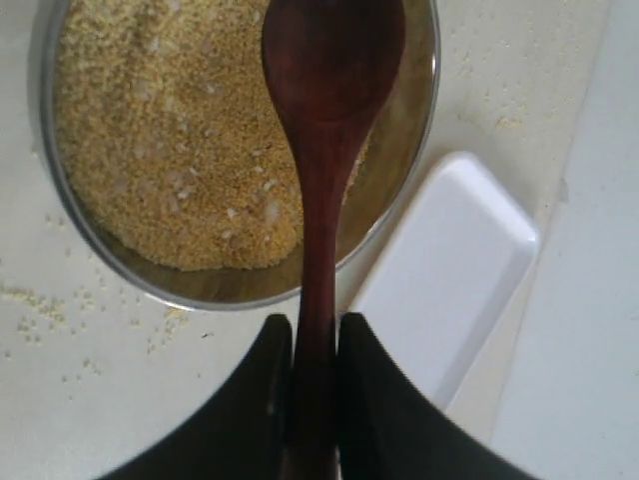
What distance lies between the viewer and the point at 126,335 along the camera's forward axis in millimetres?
220

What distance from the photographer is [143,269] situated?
0.483 feet

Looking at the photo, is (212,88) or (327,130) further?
(212,88)

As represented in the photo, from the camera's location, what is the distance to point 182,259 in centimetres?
16.7

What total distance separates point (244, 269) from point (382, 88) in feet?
0.32

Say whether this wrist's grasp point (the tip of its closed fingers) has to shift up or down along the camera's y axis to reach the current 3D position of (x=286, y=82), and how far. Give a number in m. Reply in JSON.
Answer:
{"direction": "up", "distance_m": 0.062}

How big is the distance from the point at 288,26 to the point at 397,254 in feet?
0.76

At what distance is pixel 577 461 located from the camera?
1.595 ft

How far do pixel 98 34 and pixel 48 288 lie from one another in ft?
0.35

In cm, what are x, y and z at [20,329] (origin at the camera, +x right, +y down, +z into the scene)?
(-11.4, 4.2, 19.0)

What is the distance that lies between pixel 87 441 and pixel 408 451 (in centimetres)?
21.0

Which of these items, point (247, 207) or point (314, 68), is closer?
point (314, 68)

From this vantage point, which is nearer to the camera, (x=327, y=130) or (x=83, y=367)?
(x=327, y=130)

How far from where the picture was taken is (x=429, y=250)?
1.138ft

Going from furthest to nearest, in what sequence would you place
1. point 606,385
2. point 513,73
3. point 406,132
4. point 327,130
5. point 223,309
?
point 606,385 → point 513,73 → point 406,132 → point 223,309 → point 327,130

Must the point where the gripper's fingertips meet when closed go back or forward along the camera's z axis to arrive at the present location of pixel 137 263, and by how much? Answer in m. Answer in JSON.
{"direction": "forward", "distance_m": 0.027}

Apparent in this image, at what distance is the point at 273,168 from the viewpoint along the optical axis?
0.18m

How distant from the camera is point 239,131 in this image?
0.17 meters

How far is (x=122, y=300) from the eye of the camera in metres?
0.21

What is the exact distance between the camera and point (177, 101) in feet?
0.51

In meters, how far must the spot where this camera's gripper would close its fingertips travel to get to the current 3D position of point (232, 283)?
0.06

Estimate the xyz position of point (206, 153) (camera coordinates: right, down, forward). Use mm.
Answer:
(-38, -23, 169)

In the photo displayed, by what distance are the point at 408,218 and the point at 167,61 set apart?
0.645ft

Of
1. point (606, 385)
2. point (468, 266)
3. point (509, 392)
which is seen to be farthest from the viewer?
point (509, 392)

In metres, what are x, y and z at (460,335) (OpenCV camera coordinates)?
(0.123, 0.099, 0.424)

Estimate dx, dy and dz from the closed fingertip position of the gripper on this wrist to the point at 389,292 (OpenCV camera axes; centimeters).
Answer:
(5.0, 1.8, 21.4)
